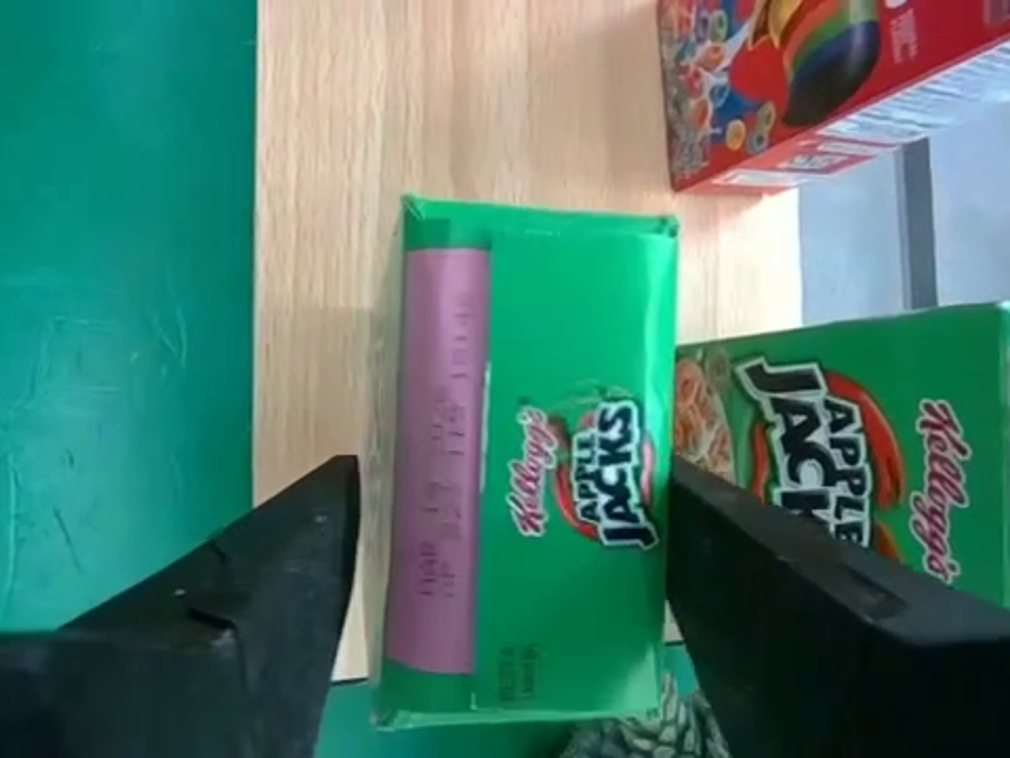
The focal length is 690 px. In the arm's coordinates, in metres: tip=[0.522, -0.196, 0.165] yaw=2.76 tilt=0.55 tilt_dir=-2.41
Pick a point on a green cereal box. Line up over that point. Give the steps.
Green cereal box: at (522, 464)
Where the gripper would land: (521, 490)
Offset right in the picture ≈ -0.009 m
Offset up in the picture ≈ 0.004 m
Picture right, in the arm's axes = (cos(yaw), sin(yaw)) = (cos(2.76), sin(2.76)) = (-0.928, 0.372)
Picture up, in the arm's axes = (-sin(yaw), cos(yaw)) = (-0.372, -0.928)
Move = offset right × picture right + offset up × picture up = -0.009 × (-0.928, 0.372) + 0.004 × (-0.372, -0.928) = (0.007, -0.007) m
Goal = tip + move = (0.522, -0.196) + (0.007, -0.007) = (0.529, -0.203) m
Distance to move = √(0.007² + (-0.007)²) = 0.010 m
Lined up to begin with (within 0.02 m)? 0.010 < 0.02, so yes
